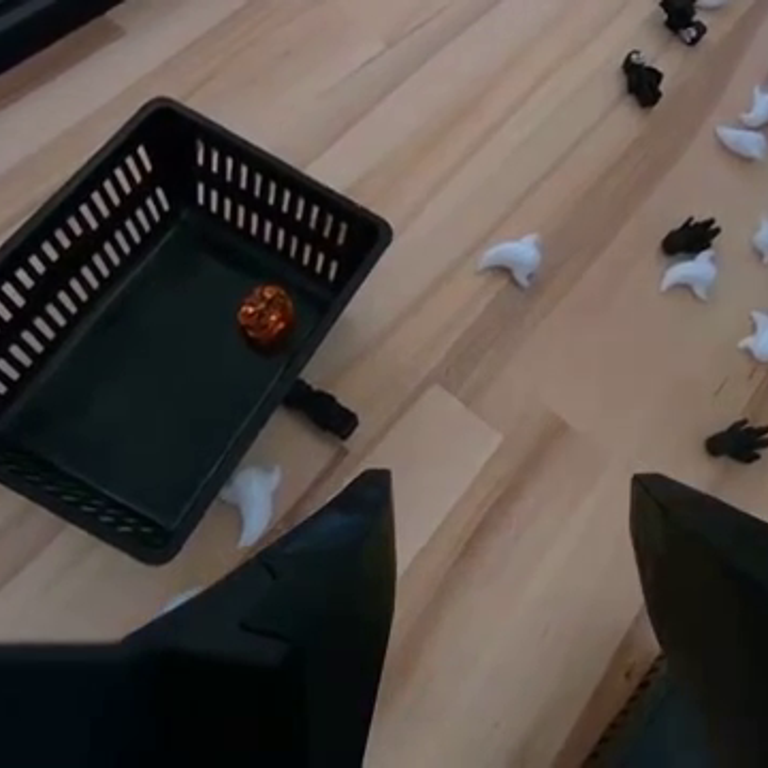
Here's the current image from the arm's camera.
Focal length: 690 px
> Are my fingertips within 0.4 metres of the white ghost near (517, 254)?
Yes
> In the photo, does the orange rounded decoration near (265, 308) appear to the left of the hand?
Yes
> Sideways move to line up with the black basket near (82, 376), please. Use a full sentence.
Seen from the wrist camera, the black basket near (82, 376) is offset from the fingertips by 0.171 metres left.
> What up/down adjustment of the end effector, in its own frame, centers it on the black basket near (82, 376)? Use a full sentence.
In the gripper frame, the vertical correction needed to align with the black basket near (82, 376) is 0.037 metres down.
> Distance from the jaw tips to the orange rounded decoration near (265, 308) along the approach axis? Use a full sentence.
Counting only the direction the gripper points, the orange rounded decoration near (265, 308) is ahead of the jaw tips by 0.204 metres.
